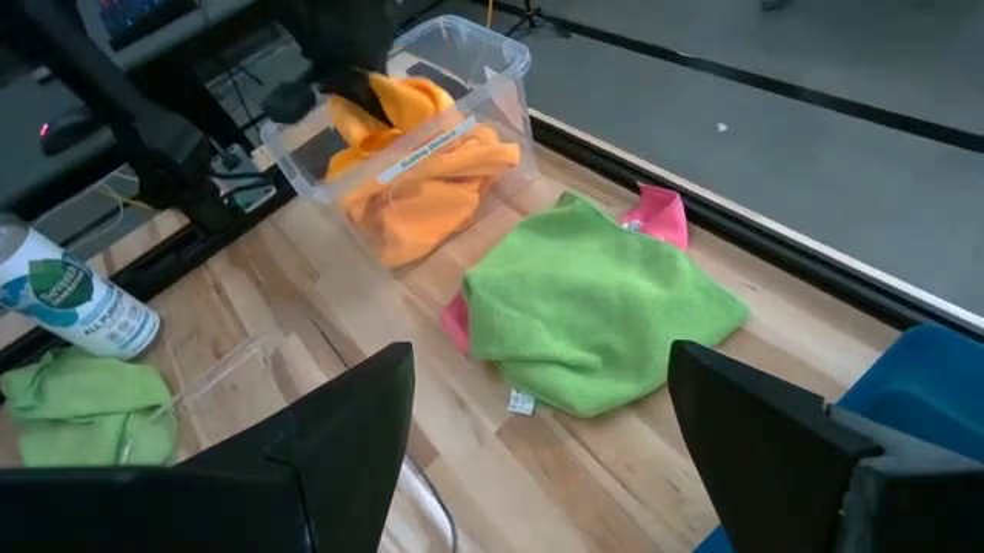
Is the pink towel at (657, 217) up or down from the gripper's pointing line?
down
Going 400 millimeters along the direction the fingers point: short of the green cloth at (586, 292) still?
no
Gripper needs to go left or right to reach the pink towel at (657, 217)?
right
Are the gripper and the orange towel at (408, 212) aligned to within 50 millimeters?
no
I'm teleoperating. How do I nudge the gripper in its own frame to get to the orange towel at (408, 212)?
left by 104 millimeters, down by 61 millimeters, forward by 402 millimeters
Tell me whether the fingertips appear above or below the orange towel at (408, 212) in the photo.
below
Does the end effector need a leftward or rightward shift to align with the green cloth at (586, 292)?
right
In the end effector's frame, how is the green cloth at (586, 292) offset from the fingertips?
right by 62 millimeters, down by 105 millimeters, forward by 296 millimeters
